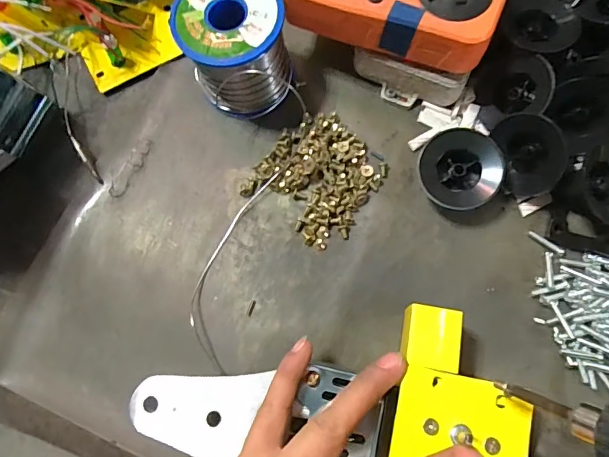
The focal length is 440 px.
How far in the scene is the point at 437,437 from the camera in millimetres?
207

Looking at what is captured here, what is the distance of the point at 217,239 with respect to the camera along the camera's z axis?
282mm

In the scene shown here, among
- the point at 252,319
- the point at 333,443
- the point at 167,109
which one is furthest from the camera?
the point at 167,109

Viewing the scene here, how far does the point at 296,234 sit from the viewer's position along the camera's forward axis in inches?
11.09

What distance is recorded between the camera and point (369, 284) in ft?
0.90

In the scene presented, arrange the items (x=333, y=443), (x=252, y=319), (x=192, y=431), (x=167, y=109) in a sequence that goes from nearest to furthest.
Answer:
1. (x=333, y=443)
2. (x=192, y=431)
3. (x=252, y=319)
4. (x=167, y=109)

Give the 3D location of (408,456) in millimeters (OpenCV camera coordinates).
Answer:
(48, 104, 206)

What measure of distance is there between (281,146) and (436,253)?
121mm

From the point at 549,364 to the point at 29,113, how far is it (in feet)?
1.16

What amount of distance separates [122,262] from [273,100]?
14.5 cm

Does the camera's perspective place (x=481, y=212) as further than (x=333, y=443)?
Yes

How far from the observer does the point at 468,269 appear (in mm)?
271

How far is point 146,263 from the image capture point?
11.03 inches

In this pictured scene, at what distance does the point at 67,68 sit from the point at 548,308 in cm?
35.5

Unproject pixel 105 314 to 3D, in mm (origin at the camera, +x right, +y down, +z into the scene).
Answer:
(-122, 53, 277)

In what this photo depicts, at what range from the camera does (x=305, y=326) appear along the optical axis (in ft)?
0.87

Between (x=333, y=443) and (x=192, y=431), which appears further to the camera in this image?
(x=192, y=431)

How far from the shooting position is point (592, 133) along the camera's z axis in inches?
10.24

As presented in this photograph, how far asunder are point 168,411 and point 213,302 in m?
0.06

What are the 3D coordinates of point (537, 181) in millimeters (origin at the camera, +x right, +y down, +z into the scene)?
(146, -30, 274)

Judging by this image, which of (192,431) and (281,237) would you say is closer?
(192,431)

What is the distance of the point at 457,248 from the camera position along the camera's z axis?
0.903 ft

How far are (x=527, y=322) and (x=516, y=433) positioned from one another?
0.240 ft
